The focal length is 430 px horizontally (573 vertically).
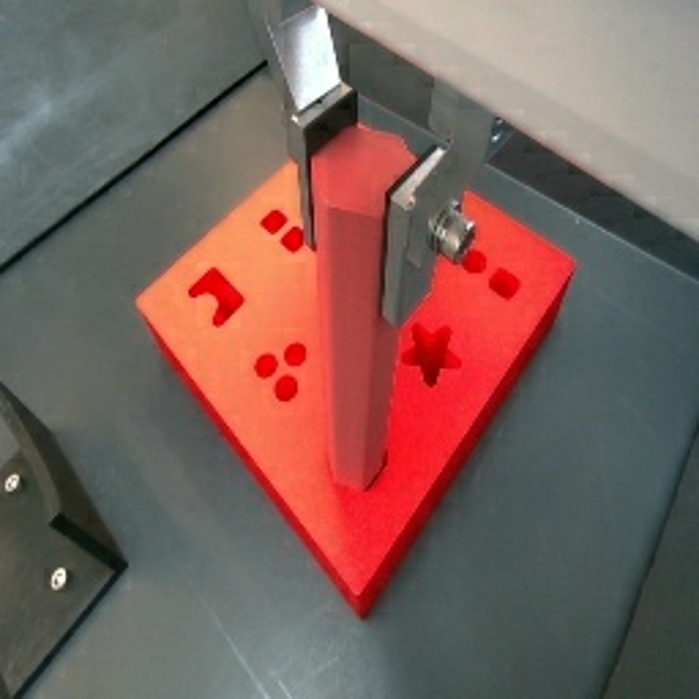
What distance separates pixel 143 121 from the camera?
18.50 inches

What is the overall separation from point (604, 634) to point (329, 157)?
0.250 m

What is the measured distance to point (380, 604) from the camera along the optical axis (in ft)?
0.835

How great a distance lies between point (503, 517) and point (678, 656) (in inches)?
3.74

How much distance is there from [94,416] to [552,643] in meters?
0.336

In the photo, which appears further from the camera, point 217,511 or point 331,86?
point 217,511

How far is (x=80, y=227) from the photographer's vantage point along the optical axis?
1.409 feet

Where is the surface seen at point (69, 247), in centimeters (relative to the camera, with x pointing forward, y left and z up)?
(41.8, 26.9, 7.6)

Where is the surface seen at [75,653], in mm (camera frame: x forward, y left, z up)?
(255, 161, -138)

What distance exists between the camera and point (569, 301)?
1.125 ft

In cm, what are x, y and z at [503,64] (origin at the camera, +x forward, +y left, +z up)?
(6.7, -2.6, 3.4)

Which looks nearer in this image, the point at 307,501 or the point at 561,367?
the point at 307,501

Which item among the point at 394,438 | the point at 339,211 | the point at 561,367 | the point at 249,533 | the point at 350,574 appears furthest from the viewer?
the point at 561,367

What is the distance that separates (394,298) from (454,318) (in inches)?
6.27

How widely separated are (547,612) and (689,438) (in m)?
0.142

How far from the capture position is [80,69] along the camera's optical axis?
44.5 centimetres

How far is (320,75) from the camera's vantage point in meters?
0.130

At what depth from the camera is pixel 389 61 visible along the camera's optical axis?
45.0 cm

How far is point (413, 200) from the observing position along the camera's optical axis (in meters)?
0.113

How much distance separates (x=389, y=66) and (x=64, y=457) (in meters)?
0.408

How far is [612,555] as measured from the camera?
257 mm

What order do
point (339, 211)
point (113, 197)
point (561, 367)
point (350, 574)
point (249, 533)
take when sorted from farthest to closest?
point (113, 197)
point (561, 367)
point (249, 533)
point (350, 574)
point (339, 211)

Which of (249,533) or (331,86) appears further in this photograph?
(249,533)
